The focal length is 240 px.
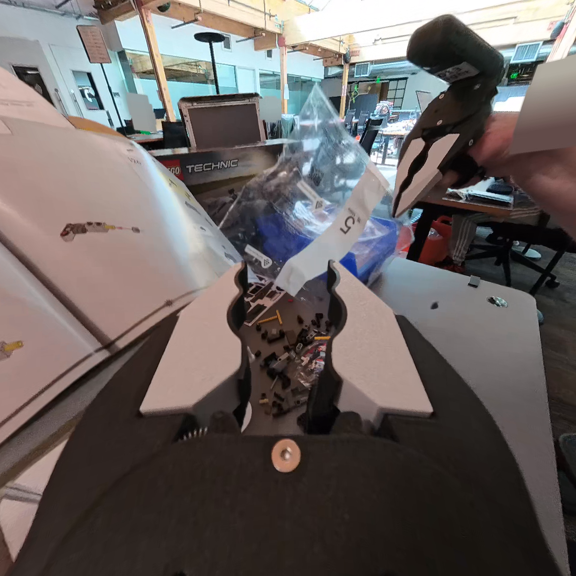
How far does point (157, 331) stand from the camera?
3.34 inches

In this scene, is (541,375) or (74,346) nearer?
(74,346)

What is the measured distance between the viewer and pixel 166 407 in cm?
6.2

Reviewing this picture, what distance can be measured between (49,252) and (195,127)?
76.3 centimetres

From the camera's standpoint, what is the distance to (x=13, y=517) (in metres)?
0.23

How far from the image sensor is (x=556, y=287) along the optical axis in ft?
5.92

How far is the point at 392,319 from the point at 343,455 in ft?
0.18

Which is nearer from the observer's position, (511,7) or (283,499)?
(283,499)

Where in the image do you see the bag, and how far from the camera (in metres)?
(311, 193), 0.264 metres

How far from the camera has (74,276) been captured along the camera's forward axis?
0.16m

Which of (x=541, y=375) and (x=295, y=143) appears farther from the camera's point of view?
(x=541, y=375)

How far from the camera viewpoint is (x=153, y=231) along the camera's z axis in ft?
0.67

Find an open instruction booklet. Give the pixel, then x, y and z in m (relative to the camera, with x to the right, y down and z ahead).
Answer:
[93,218], at (-0.142, -0.051, 0.176)

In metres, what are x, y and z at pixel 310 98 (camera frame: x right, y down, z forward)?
(0.025, -0.212, 0.271)

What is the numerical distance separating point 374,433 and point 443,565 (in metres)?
0.03

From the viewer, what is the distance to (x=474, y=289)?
53.5 centimetres

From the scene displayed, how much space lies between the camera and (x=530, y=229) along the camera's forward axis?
1579mm

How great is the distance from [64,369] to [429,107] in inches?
17.51

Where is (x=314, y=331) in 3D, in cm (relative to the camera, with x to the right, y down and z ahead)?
(4.8, 7.7, 43.5)
